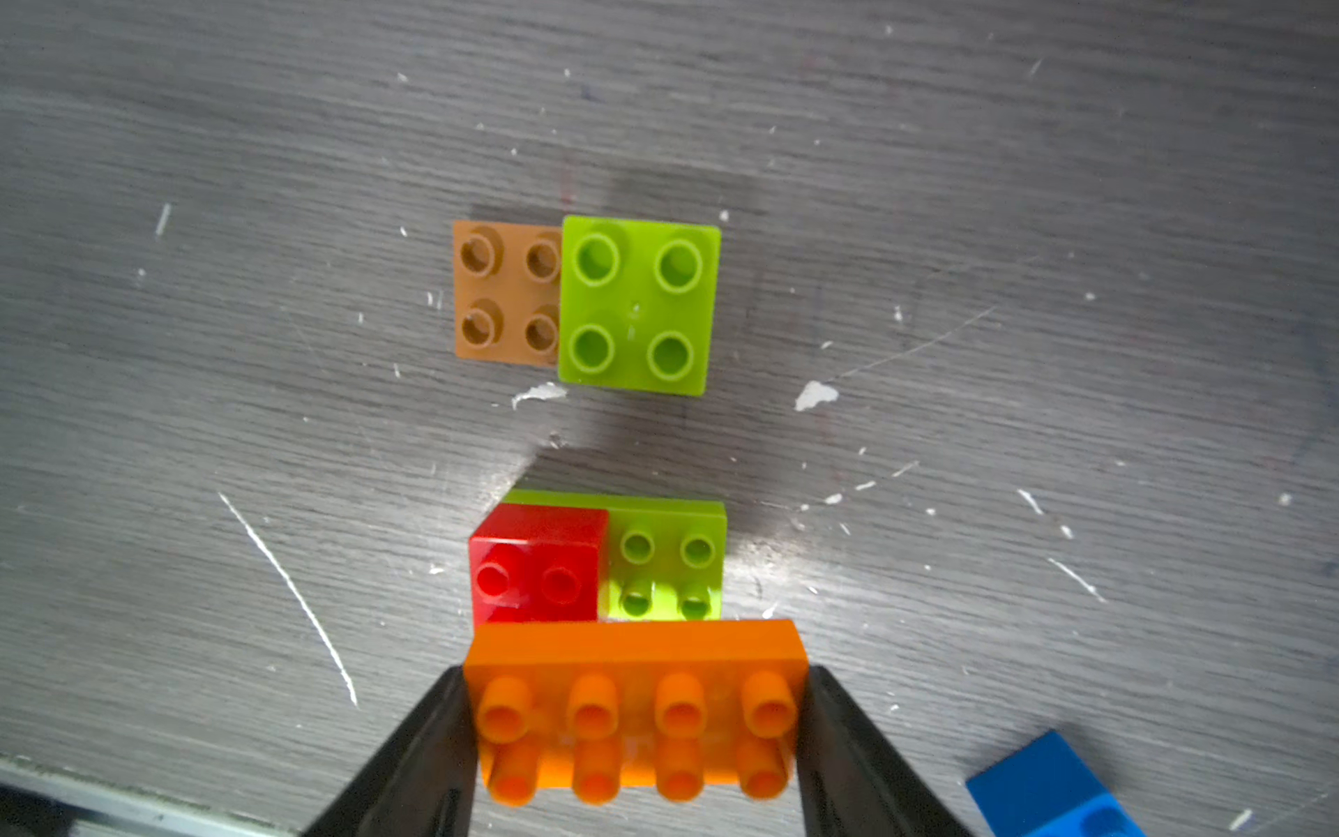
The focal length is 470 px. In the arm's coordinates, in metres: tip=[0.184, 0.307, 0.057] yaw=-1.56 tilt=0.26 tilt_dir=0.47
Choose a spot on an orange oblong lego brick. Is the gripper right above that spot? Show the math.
Orange oblong lego brick: at (632, 713)
Where the gripper would land: (655, 688)
Offset right in the picture ≈ -0.003 m
Offset up in the picture ≈ 0.001 m
Picture right, in the arm's axes = (cos(yaw), sin(yaw)) = (cos(-1.56), sin(-1.56)) = (0.011, -1.000)
Picture up, in the arm's axes = (-sin(yaw), cos(yaw)) = (1.000, 0.011)
Move = offset right * picture right + offset up * picture up = -0.003 * (0.011, -1.000) + 0.001 * (1.000, 0.011) = (0.001, 0.003) m
New position = tip + move = (0.184, 0.307) + (0.001, 0.003) = (0.185, 0.310) m
Length of the move = sqrt(0.001^2 + 0.003^2) = 0.003 m
Lined up (within 0.02 m)? 0.003 < 0.02, so yes
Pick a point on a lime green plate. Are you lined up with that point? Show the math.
Lime green plate: at (667, 559)
Where the gripper would land: (655, 688)
Offset right in the picture ≈ -0.001 m
Offset up in the picture ≈ 0.009 m
Picture right, in the arm's axes = (cos(yaw), sin(yaw)) = (cos(-1.56), sin(-1.56)) = (0.011, -1.000)
Picture up, in the arm's axes = (-sin(yaw), cos(yaw)) = (1.000, 0.011)
Move = offset right * picture right + offset up * picture up = -0.001 * (0.011, -1.000) + 0.009 * (1.000, 0.011) = (0.009, 0.001) m
New position = tip + move = (0.184, 0.307) + (0.009, 0.001) = (0.193, 0.308) m
Length of the move = sqrt(0.009^2 + 0.001^2) = 0.009 m
Lined up (within 0.02 m)? 0.009 < 0.02, so yes
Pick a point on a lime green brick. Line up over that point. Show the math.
Lime green brick: at (636, 305)
Where the gripper would land: (655, 688)
Offset right in the picture ≈ -0.006 m
Offset up in the picture ≈ 0.070 m
Picture right, in the arm's axes = (cos(yaw), sin(yaw)) = (cos(-1.56), sin(-1.56)) = (0.011, -1.000)
Picture up, in the arm's axes = (-sin(yaw), cos(yaw)) = (1.000, 0.011)
Move = offset right * picture right + offset up * picture up = -0.006 * (0.011, -1.000) + 0.070 * (1.000, 0.011) = (0.070, 0.007) m
New position = tip + move = (0.184, 0.307) + (0.070, 0.007) = (0.254, 0.314) m
Length of the move = sqrt(0.070^2 + 0.007^2) = 0.070 m
Already lined up (within 0.02 m)? 0.070 >= 0.02, so no
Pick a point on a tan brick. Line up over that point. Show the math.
Tan brick: at (507, 301)
Where the gripper would land: (655, 688)
Offset right in the picture ≈ -0.040 m
Offset up in the picture ≈ 0.070 m
Picture right, in the arm's axes = (cos(yaw), sin(yaw)) = (cos(-1.56), sin(-1.56)) = (0.011, -1.000)
Picture up, in the arm's axes = (-sin(yaw), cos(yaw)) = (1.000, 0.011)
Move = offset right * picture right + offset up * picture up = -0.040 * (0.011, -1.000) + 0.070 * (1.000, 0.011) = (0.070, 0.041) m
New position = tip + move = (0.184, 0.307) + (0.070, 0.041) = (0.254, 0.348) m
Length of the move = sqrt(0.070^2 + 0.041^2) = 0.081 m
Already lined up (within 0.02 m)? 0.081 >= 0.02, so no
